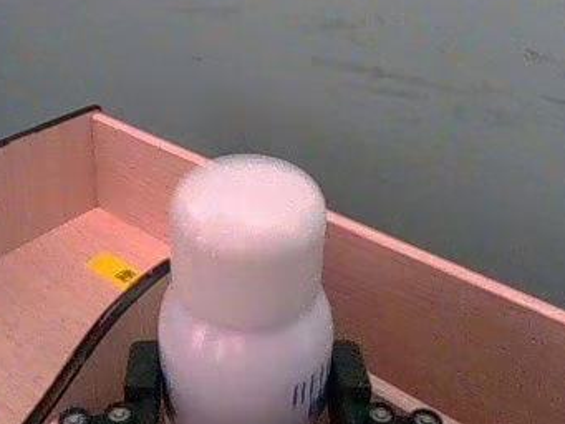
Tell me how far it is between the cleanser at pixel 247,327 and the spot at pixel 211,95.
Options: 50 cm | 25 cm
Answer:
25 cm
delta depth the spot at pixel 38,111 vs the cleanser at pixel 247,327?
Options: 63 cm | 33 cm
Answer:
33 cm
Is it the spot at pixel 96,396 or the spot at pixel 456,45 that's closer to the camera?
Options: the spot at pixel 96,396 | the spot at pixel 456,45
Answer:
the spot at pixel 96,396
i need the depth for the spot at pixel 103,240
Options: 54 cm | 31 cm | 158 cm | 92 cm
Answer:
31 cm
Where along the depth axis is the spot at pixel 211,95, counting from the camera?
Options: 37 cm | 78 cm
Answer:
37 cm
